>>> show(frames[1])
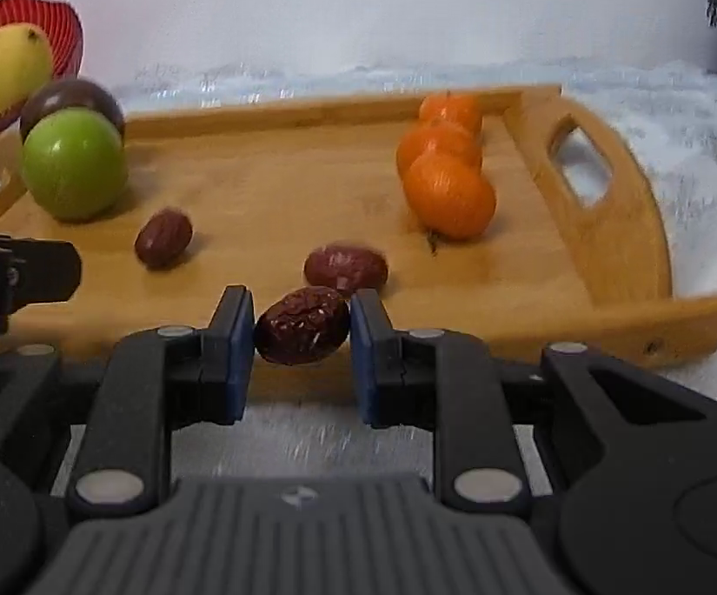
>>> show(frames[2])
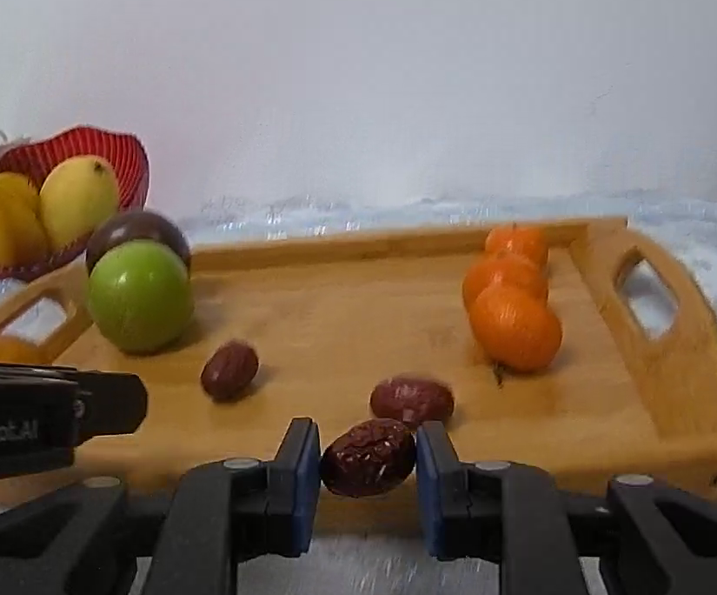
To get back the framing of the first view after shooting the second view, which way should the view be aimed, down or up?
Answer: down
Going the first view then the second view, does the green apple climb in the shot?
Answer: no
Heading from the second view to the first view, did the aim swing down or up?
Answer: down
